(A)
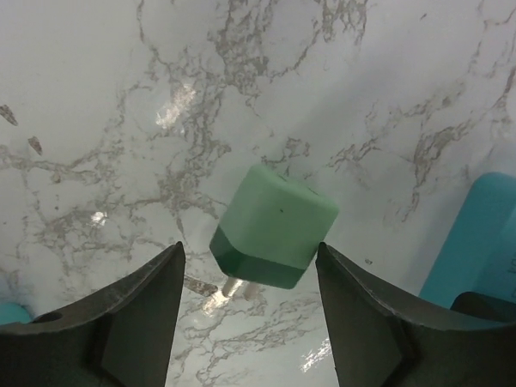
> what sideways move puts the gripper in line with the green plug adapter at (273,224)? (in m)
Right by 0.010 meters.
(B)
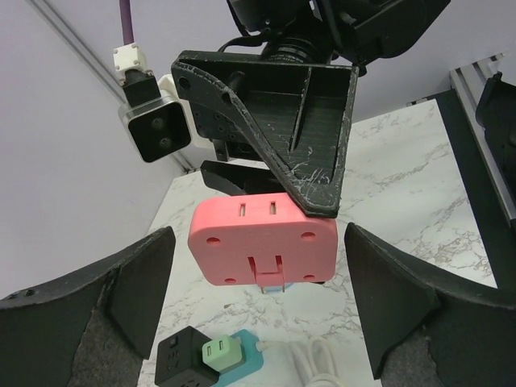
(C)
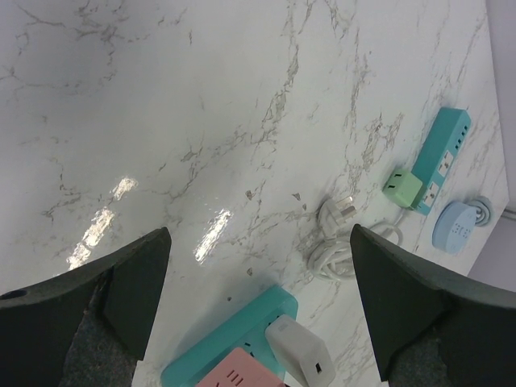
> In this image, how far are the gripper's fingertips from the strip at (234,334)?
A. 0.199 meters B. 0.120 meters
A. 0.199 meters
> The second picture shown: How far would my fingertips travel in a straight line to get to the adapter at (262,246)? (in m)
0.015 meters.
